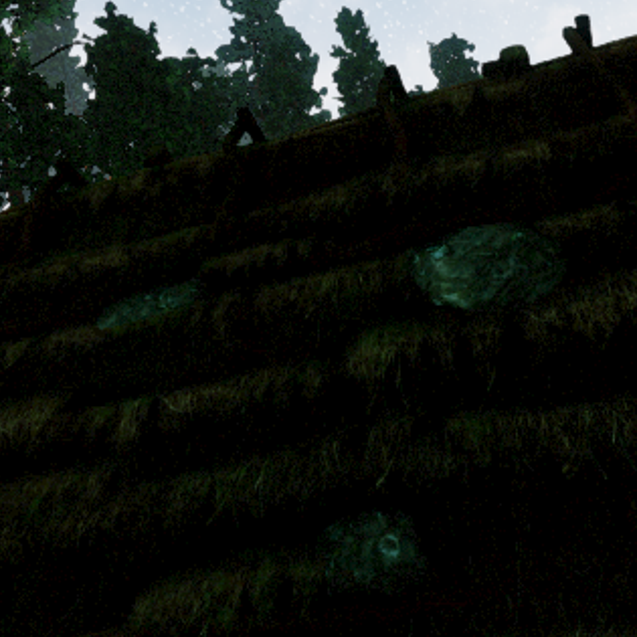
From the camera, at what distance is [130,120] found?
46.5 m

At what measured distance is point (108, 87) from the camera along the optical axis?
4746cm

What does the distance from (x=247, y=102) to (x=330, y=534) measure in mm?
70483

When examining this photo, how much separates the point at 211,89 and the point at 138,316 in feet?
216

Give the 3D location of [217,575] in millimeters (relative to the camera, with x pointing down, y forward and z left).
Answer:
(1228, 3480, 468)

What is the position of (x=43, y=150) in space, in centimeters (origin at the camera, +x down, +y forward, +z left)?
(-1149, 4440, 1807)

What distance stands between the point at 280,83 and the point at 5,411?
63588 millimetres

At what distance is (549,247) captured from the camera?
13.6ft

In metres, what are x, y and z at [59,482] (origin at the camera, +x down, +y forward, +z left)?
(0.97, 4.45, 1.58)

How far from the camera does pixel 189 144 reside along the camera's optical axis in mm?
48533

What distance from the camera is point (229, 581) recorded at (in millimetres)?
3388

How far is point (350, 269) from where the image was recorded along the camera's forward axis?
189 inches

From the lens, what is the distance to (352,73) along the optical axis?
65066mm

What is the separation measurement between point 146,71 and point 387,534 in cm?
5076

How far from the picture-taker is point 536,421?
3.39 metres

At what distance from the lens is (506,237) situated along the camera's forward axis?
13.9 feet
